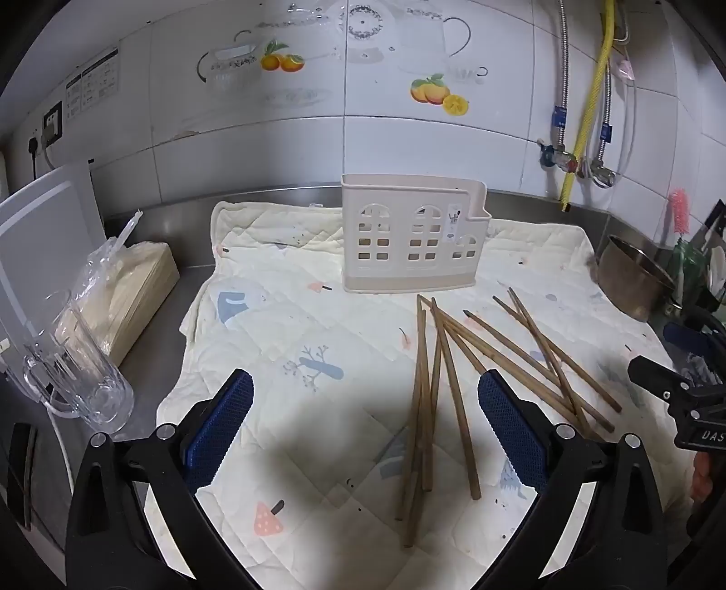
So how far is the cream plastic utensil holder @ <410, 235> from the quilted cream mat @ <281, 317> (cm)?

18.1 cm

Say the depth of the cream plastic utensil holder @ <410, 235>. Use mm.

323 mm

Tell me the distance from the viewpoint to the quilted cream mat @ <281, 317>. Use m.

0.318 m

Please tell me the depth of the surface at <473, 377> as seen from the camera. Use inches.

10.0 in

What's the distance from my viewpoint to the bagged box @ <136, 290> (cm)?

28.4 cm

